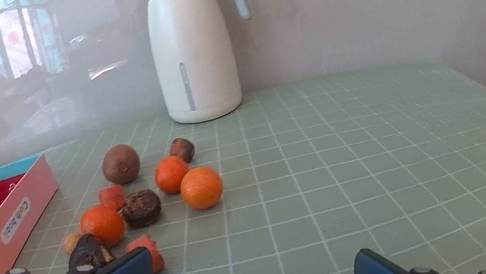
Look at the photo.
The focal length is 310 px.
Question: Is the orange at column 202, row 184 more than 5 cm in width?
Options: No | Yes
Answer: No

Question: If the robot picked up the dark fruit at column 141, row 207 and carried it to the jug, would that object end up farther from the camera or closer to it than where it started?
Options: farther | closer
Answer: farther

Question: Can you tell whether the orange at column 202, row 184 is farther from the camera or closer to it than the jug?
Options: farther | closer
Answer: closer

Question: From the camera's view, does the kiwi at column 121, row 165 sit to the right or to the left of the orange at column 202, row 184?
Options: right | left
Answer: left

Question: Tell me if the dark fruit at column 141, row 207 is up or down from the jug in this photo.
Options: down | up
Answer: down

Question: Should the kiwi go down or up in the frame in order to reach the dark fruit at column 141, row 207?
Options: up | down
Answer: down

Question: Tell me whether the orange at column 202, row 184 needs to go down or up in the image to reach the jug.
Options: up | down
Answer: up

